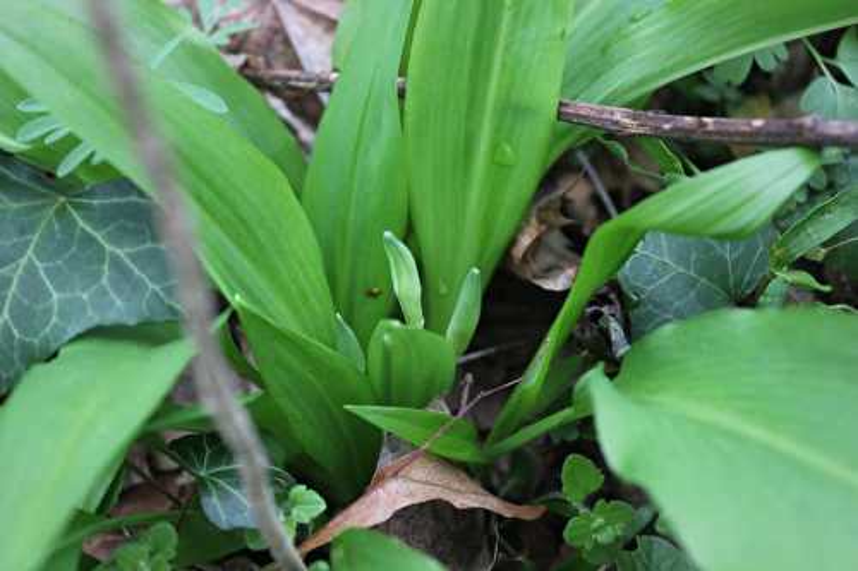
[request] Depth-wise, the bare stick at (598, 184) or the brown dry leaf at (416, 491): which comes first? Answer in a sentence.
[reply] The nearer one is the brown dry leaf.
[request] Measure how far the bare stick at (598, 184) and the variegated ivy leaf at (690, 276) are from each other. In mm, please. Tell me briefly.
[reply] approx 87 mm
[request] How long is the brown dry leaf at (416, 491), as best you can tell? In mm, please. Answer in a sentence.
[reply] It comes to about 73 mm.
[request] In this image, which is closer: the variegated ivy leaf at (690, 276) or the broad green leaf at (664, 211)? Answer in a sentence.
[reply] I'd say the broad green leaf.
